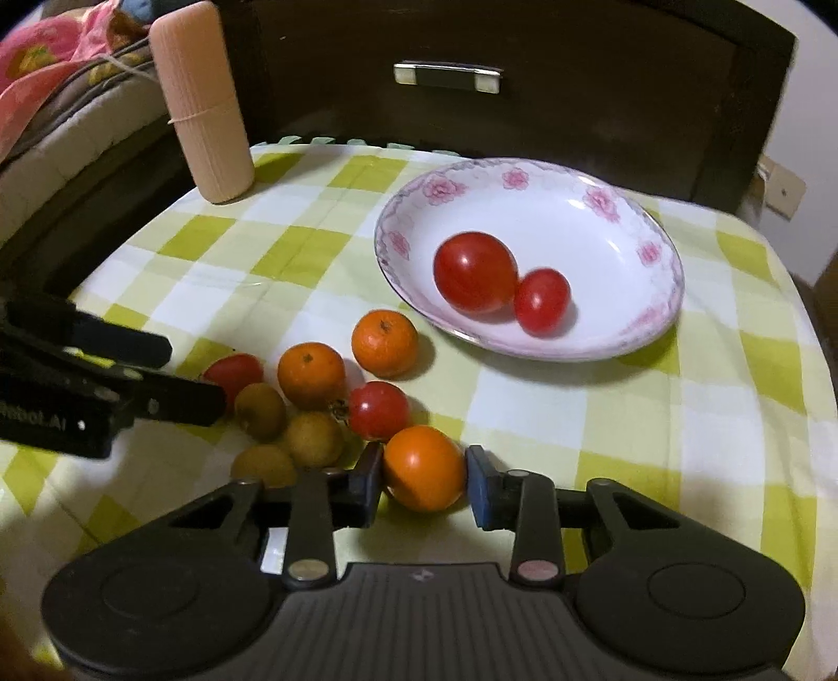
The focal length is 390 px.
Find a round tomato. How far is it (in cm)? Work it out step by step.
Position in the image: (475, 270)
Endpoints: (433, 273), (517, 273)
Size in pixels = 517 - 433 = 84 px
Physical size: about 4.2 cm
Distance from the camera = focal length * physical size / size in pixels = 390 * 4.2 / 84 = 19.5 cm
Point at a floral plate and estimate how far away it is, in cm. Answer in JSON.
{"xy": [560, 218], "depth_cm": 25.5}
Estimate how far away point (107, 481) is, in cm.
15.9
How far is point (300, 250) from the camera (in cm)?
25.8
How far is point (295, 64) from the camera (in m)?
0.298
